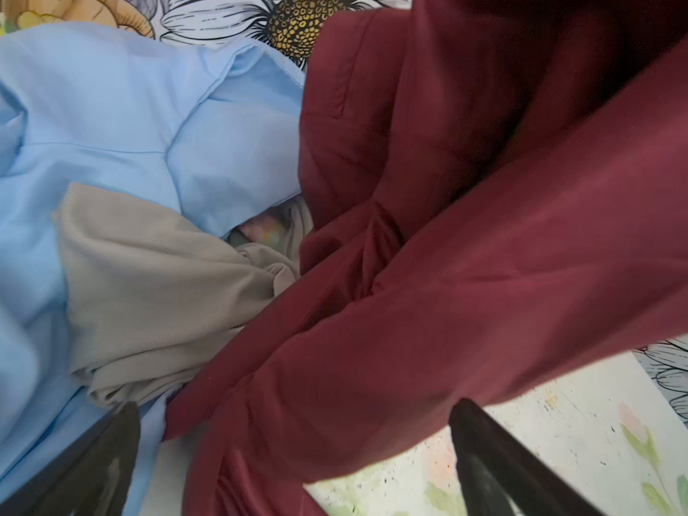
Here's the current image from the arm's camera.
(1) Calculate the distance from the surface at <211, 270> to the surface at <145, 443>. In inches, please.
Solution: roughly 3.9in
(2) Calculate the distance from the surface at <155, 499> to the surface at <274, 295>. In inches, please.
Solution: roughly 5.7in
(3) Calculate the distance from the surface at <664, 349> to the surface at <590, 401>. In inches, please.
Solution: roughly 10.4in
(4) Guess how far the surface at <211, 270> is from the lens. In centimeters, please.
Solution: Roughly 20.4cm from the viewpoint.
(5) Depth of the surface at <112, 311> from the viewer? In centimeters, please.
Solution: Roughly 18.8cm from the viewpoint.
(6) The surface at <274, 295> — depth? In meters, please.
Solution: Maybe 0.222m.
